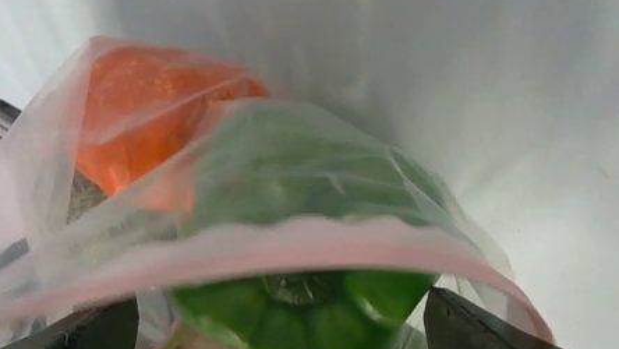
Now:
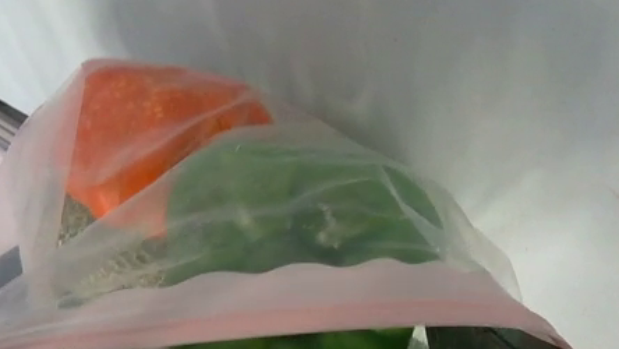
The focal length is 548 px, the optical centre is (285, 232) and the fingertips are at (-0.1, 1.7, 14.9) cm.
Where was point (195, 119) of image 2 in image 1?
[200, 92]
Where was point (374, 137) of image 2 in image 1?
[370, 123]
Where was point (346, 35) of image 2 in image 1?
[344, 22]
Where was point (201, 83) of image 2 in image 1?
[205, 63]
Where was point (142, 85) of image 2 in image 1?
[153, 64]
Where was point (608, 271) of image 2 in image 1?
[598, 251]
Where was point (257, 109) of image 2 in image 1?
[257, 85]
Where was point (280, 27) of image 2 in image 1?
[279, 14]
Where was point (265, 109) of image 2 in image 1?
[265, 87]
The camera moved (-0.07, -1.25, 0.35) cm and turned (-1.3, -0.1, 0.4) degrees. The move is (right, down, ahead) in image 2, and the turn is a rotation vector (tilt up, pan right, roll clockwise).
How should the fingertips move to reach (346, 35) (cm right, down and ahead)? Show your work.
Match in image 1: (344, 22)
Lens distortion: small
Corrected for the turn = (344, 22) rotated by (1.3, 0.1, -0.4) degrees = (344, 7)
Shift in y = 7 - 35 = -28 px
Pixels from centre = 7 - 232 = -225 px
Depth = (focal length * move down - pixels from centre * move ahead) / shift = (548 * (-1.25) - (-225) * 0.35) / (-28) = (-685 - (-78.75)) / (-28) = -606.25 / (-28) = 21.7 cm
Right of the camera = (x - centre x) * depth / focal length = (346 - 285) * 21.7 / 548 = 2.4 cm
Down from the camera = (y - centre y) * depth / focal length = (35 - 232) * 21.7 / 548 = -7.8 cm
Offset = (right, down, depth) - fingertips = (2.4, -7.8, 21.7) - (-0.1, 1.7, 14.9) = (2.5, -9.5, 6.8) cm
Between the fingers? no
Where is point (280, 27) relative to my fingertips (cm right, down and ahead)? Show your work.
Match in image 1: (279, 14)
Lens distortion: small
Corrected for the turn = (279, 14) rotated by (1.3, 0.1, -0.4) degrees = (278, 0)
Shift in y = 0 - 27 = -27 px
Pixels from centre = 0 - 232 = -232 px
Depth = (focal length * move down - pixels from centre * move ahead) / shift = (548 * (-1.25) - (-232) * 0.35) / (-27) = (-685 - (-81.2)) / (-27) = -603.8 / (-27) = 22.4 cm
Right of the camera = (x - centre x) * depth / focal length = (280 - 285) * 22.4 / 548 = -0.2 cm
Down from the camera = (y - centre y) * depth / focal length = (27 - 232) * 22.4 / 548 = -8.4 cm
Offset = (right, down, depth) - fingertips = (-0.2, -8.4, 22.4) - (-0.1, 1.7, 14.9) = (-0.1, -10.1, 7.5) cm
Between the fingers? no
